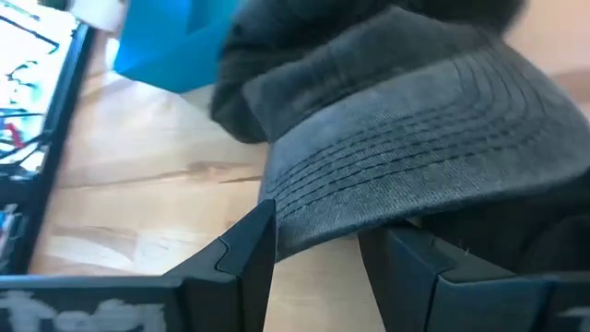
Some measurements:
From the lens, the spot at (x=366, y=292) is about 17.8 cm away.
The spot at (x=309, y=149) and the spot at (x=448, y=200) sit about 4.9 cm from each other.
Relative to the camera, the spot at (x=256, y=239) sits at a depth of 7.3 cm.
In this image, the depth of the spot at (x=309, y=149) is roughly 10.9 cm.
A straight line from the spot at (x=366, y=292) to the spot at (x=167, y=235) would be 21.1 cm long.
